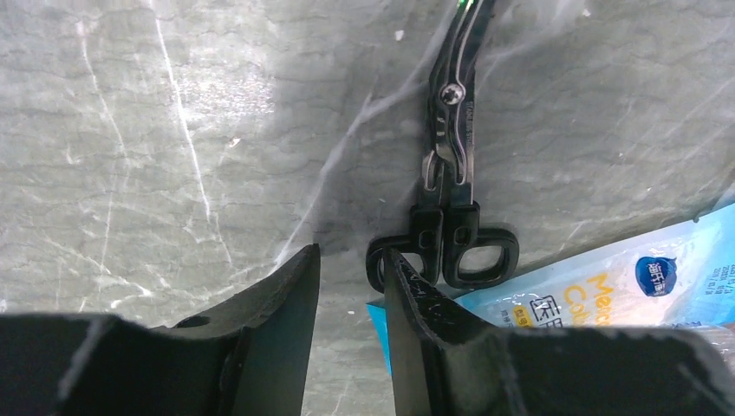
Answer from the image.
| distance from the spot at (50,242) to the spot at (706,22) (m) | 0.236 |
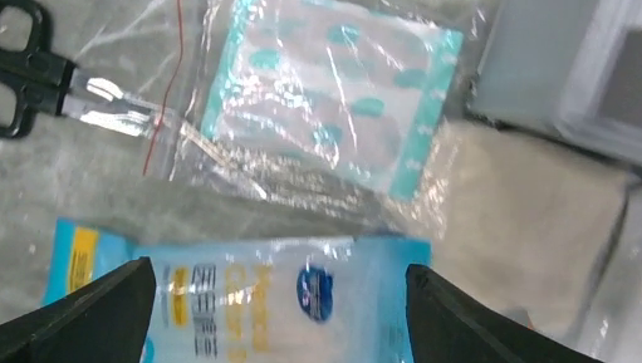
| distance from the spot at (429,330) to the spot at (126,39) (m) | 0.177 |
